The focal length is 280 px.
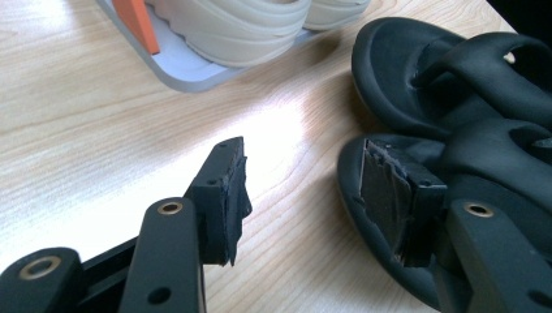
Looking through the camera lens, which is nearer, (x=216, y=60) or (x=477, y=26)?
(x=216, y=60)

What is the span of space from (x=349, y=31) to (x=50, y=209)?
284mm

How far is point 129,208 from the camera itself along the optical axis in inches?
5.93

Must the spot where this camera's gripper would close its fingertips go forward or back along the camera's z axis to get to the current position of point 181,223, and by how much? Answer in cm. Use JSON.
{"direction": "back", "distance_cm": 4.7}

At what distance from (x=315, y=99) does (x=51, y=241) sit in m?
0.191

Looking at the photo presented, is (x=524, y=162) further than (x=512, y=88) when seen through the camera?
No

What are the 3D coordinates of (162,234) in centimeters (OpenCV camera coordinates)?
(-2.5, 1.7, 6.3)

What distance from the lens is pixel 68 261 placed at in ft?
0.183

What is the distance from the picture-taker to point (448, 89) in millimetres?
231

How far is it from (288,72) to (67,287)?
21.0cm

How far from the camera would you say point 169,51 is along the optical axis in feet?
0.617

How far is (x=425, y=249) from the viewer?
8.0 centimetres

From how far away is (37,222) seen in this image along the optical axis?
13.4cm

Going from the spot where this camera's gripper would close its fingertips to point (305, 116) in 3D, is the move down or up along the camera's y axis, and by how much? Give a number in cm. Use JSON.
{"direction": "up", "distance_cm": 3.8}

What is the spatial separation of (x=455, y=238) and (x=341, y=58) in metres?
0.229

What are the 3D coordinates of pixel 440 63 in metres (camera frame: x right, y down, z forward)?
(0.123, -0.070, 0.210)

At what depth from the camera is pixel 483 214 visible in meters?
0.067

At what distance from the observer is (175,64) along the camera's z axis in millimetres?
185

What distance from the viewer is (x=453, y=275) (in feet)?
0.227

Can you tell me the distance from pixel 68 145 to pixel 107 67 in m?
0.058

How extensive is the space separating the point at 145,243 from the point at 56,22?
0.636 ft

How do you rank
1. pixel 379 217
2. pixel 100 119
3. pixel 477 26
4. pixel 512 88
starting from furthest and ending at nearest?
pixel 477 26 > pixel 512 88 > pixel 100 119 > pixel 379 217

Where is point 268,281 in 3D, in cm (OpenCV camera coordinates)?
(-0.4, 7.1, 16.0)

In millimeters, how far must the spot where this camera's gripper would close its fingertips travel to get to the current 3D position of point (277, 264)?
77

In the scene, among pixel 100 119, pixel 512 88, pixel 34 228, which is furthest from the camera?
pixel 512 88

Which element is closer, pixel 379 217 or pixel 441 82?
pixel 379 217

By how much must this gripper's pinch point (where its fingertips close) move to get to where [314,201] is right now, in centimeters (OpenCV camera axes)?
(1.6, 2.3, 7.8)
